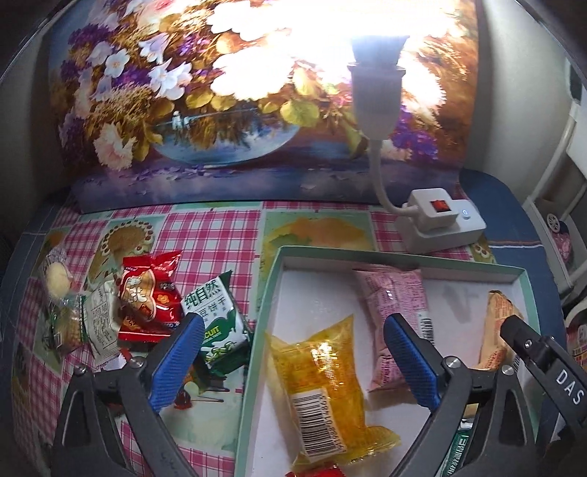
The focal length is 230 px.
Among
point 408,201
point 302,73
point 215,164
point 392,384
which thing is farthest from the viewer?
point 215,164

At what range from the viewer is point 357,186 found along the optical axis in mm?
237

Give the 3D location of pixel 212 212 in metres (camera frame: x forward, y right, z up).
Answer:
(0.250, -0.094, 0.046)

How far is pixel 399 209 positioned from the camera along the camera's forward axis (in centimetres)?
18.6

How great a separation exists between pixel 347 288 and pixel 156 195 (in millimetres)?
262

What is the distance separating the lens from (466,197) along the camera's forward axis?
0.253m

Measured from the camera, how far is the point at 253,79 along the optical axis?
164mm

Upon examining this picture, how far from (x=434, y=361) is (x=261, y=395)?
127 millimetres

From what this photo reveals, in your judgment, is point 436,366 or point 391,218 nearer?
point 436,366

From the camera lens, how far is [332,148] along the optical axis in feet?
0.690

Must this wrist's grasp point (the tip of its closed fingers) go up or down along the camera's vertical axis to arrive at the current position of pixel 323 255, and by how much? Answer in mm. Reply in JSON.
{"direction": "up", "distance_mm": 31}

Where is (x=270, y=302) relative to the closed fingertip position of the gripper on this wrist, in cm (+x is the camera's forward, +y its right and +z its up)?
(4.2, -1.7, -0.4)

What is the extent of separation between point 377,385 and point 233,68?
0.290m

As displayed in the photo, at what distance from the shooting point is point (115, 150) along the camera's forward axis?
0.206 metres

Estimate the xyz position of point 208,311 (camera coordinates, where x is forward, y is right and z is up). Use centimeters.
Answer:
(16.2, -6.6, -4.6)

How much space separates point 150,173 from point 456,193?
423 millimetres

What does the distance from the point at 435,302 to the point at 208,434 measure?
0.761ft

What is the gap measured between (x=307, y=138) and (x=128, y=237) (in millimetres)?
249

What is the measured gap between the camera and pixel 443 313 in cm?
17.2

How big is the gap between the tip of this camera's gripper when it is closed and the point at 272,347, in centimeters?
3.2

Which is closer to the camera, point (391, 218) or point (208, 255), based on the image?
point (208, 255)

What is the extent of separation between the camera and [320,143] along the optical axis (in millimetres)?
207

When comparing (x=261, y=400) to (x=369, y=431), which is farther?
(x=261, y=400)

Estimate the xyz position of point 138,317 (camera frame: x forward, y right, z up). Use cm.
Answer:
(15.5, -13.3, -5.7)

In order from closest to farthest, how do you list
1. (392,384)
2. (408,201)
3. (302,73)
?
(392,384), (302,73), (408,201)

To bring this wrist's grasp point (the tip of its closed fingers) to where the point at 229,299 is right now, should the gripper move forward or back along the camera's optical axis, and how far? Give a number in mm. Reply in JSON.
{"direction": "forward", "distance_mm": 36}

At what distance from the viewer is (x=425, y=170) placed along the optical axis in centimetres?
21.2
